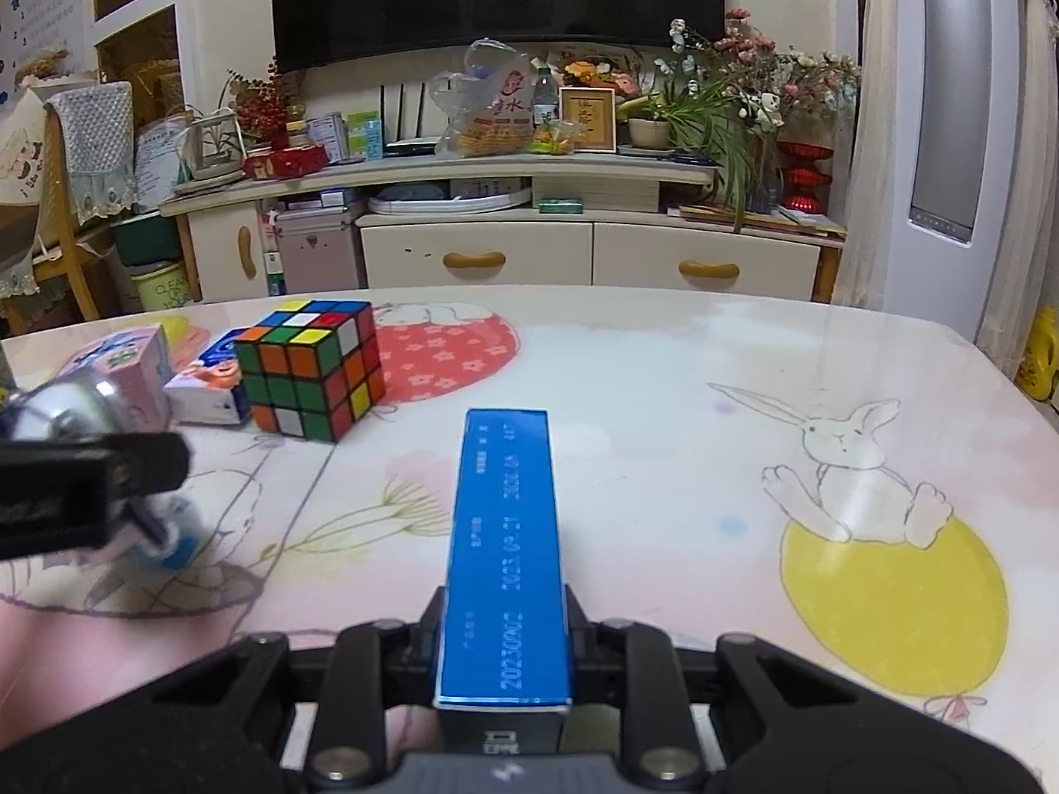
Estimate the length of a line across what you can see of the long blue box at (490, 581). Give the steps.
Physical size: about 2.3 cm
Edges: (446, 583), (563, 579)
Size in the image = sqrt((563 - 446)^2 + (583 - 579)^2) = 117 px
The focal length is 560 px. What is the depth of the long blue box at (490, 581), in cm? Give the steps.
Distance from the camera = focal length * physical size / size in the image = 560 * 2.3 / 117 = 11.0 cm
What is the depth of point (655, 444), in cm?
23.1
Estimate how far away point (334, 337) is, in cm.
22.3
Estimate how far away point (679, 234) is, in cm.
102.8
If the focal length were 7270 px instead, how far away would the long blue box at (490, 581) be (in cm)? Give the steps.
Distance from the camera = focal length * physical size / size in the image = 7270 * 2.3 / 117 = 142.9 cm
